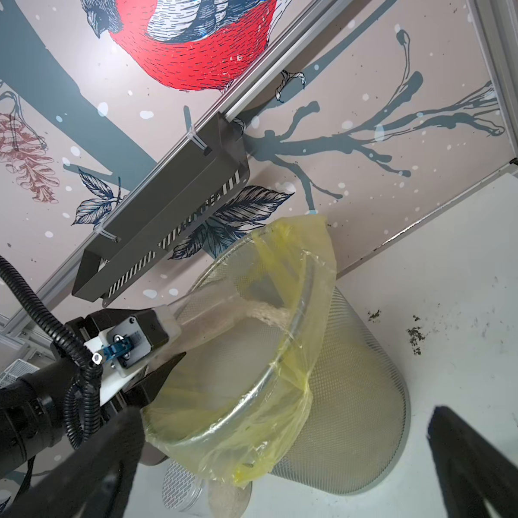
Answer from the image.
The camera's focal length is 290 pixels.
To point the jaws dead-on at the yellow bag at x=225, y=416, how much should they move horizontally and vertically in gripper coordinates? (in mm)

49 mm to the left, 122 mm down

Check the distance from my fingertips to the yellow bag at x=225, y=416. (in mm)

about 160 mm

